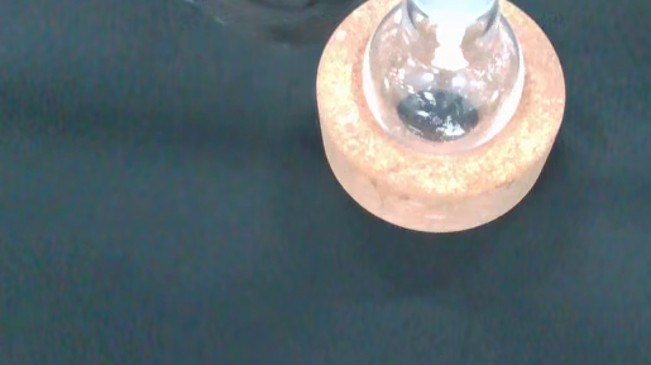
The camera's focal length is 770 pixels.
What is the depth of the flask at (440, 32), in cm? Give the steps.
Physical size: about 4.0 cm
Edge pixels: (376, 32), (512, 32)
Size in pixels = 512 - 376 = 136 px
Depth = focal length * physical size / size in pixels = 770 * 4.0 / 136 = 22.6 cm
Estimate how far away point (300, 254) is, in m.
0.25
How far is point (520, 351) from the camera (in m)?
0.24
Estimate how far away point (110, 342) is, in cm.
23.2
